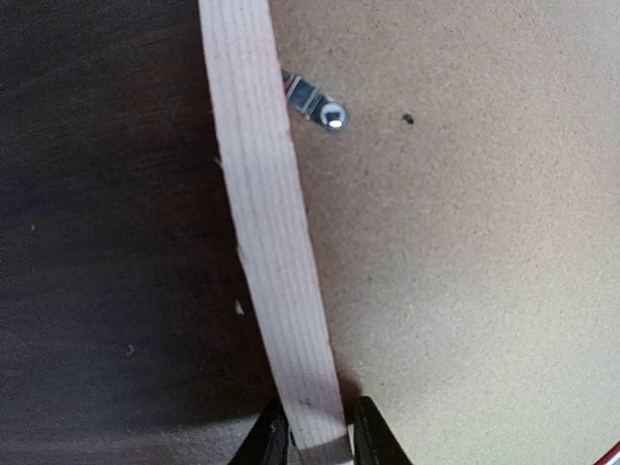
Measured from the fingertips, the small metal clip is 3 in away.
